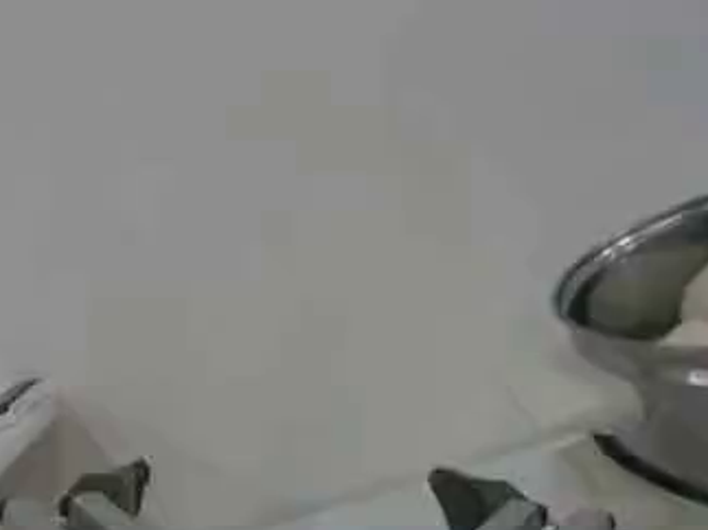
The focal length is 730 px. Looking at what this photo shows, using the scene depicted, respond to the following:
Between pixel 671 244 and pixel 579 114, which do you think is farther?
pixel 579 114

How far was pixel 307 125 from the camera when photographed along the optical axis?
0.681m

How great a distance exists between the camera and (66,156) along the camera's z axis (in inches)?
27.18

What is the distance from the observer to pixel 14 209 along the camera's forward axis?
2.302 feet

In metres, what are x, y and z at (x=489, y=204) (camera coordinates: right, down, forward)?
(0.122, -0.055, 0.692)

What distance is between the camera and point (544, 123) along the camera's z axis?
674mm

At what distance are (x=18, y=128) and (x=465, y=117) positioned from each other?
0.430 m

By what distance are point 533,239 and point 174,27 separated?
387 mm

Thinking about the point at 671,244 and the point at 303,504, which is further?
the point at 303,504

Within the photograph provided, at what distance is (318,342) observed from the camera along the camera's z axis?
0.726m

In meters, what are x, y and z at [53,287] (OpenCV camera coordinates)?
(-0.313, 0.023, 0.718)

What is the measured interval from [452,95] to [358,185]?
11.5 cm

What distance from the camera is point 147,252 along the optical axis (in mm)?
709

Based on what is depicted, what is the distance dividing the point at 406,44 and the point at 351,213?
0.519 ft

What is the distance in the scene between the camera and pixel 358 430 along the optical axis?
744mm

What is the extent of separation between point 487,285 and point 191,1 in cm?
38.3

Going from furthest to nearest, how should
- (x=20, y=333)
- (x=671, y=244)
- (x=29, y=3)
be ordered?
1. (x=20, y=333)
2. (x=29, y=3)
3. (x=671, y=244)

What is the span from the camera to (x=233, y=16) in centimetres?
66.2

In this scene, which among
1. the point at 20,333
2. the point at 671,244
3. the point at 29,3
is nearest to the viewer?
the point at 671,244

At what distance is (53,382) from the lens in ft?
2.427

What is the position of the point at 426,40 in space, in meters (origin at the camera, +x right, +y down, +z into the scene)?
(0.061, -0.198, 0.662)

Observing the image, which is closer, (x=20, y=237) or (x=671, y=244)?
(x=671, y=244)

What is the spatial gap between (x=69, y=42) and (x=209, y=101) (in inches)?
5.78
